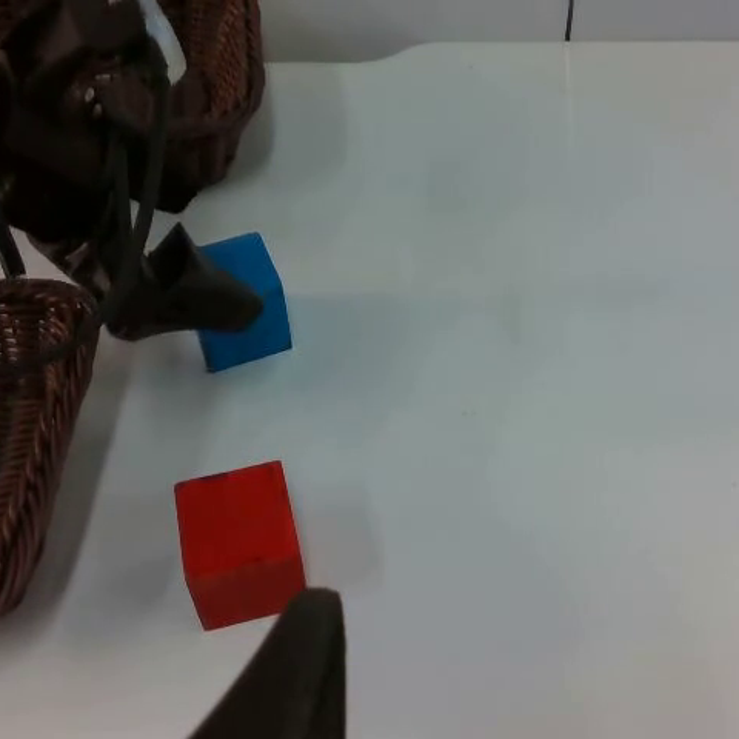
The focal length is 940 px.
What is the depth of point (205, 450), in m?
0.483
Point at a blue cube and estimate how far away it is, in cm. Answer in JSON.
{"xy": [240, 254], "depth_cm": 50.2}
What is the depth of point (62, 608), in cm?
42.9
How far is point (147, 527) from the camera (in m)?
0.455
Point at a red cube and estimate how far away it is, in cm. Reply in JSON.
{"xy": [240, 553], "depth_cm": 38.7}
